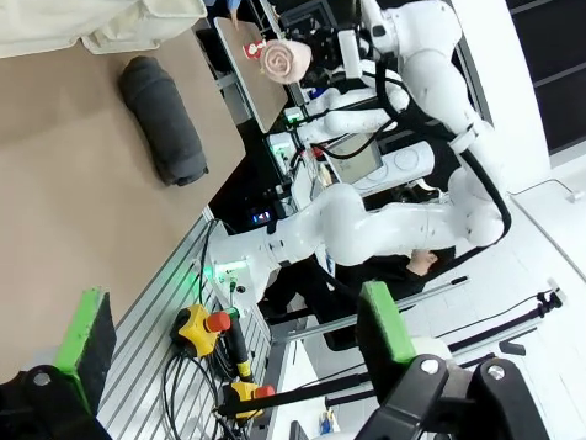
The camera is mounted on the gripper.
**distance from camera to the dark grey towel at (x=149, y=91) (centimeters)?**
65.6 centimeters

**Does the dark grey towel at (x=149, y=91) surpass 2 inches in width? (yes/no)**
yes

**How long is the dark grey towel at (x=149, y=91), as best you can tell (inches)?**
8.2 inches

